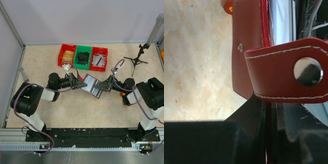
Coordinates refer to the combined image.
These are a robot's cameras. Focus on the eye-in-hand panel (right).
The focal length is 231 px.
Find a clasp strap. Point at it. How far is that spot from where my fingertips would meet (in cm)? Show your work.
Where the fingertips would meet: pixel (273, 83), depth ~ 14.9 cm
Clasp strap: pixel (292, 69), depth ~ 8.0 cm
Ahead = object depth - fingertip depth = 8.0 - 14.9 = -6.9 cm
Right of the fingertips ~ 0.6 cm
Down from the fingertips ~ -1.4 cm
Distance = sqrt(ahead**2 + right**2 + down**2) = sqrt((-6.9)**2 + 0.6**2 + (-1.4)**2) = 7.1 cm
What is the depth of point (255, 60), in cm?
8.7
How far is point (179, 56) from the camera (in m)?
0.265
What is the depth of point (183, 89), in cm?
26.1
